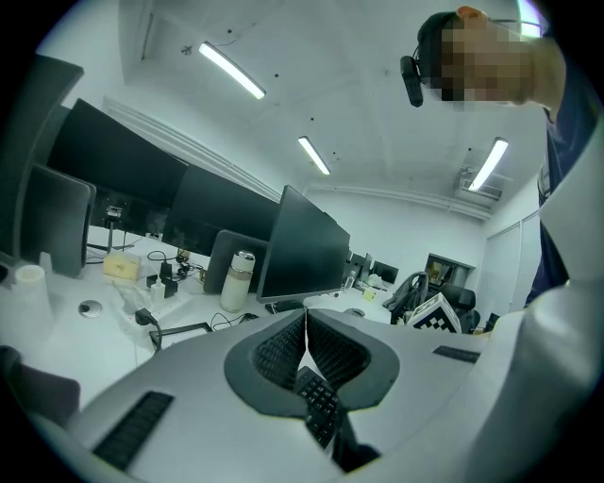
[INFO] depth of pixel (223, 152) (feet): 8.2
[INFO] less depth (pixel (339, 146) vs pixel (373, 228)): pixel (339, 146)
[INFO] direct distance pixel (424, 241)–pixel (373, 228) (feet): 4.2
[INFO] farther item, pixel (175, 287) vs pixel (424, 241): pixel (424, 241)
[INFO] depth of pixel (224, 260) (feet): 1.5
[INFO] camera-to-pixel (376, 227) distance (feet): 11.1
